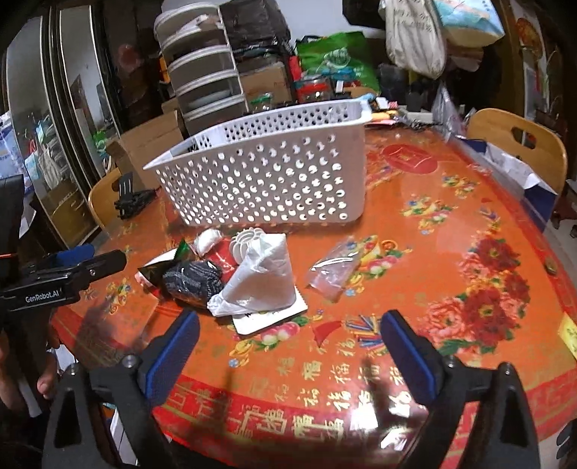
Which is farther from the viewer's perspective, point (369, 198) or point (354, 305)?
point (369, 198)

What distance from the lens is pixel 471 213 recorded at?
0.770 feet

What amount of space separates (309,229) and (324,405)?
0.198m

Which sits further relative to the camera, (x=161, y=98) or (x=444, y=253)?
(x=161, y=98)

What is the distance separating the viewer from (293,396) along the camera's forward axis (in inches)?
5.31

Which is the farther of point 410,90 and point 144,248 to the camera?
point 410,90

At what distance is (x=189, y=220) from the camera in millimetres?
329

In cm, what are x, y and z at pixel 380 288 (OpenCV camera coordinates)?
(8.1, 4.8, 19.1)

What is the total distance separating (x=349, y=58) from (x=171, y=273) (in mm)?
1191

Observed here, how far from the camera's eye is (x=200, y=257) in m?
0.283

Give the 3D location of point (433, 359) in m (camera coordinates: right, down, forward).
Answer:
(0.054, 0.045, 0.064)

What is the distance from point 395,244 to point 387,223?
38mm

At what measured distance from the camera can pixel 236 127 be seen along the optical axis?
409 mm

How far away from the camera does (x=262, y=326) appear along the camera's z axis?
179 mm

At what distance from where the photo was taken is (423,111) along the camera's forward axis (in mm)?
601

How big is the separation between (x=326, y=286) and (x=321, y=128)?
13.5cm

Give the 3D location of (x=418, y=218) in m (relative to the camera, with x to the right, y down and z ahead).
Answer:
(0.158, -0.021, 0.251)

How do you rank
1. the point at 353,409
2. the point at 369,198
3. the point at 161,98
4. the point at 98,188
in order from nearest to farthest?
1. the point at 353,409
2. the point at 369,198
3. the point at 98,188
4. the point at 161,98

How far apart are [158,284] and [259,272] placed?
150 millimetres

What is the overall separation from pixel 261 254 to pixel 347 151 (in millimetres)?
124

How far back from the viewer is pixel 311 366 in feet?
0.497

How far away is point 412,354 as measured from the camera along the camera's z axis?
0.072 metres

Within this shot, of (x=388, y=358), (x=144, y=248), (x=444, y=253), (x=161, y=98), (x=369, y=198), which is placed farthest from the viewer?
(x=161, y=98)
